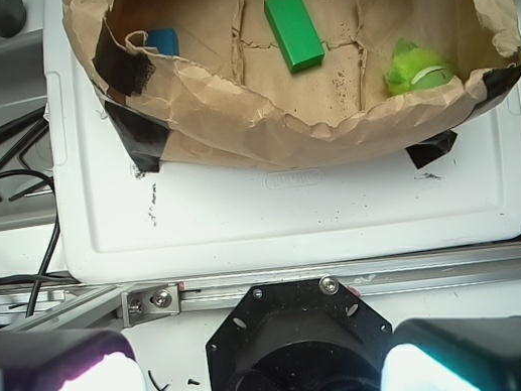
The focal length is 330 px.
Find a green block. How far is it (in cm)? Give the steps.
Pixel: (294, 29)
Endpoints: (276, 39), (312, 23)
Span in the image = √((312 − 276)² + (39 − 23)²) = 39 px
True span ≈ 3.2 cm
Depth = focal length × true span ÷ span in the image = 330 × 3.2 ÷ 39 = 27.1 cm
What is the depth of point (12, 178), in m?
0.407
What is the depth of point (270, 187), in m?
0.285
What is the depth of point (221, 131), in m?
0.176
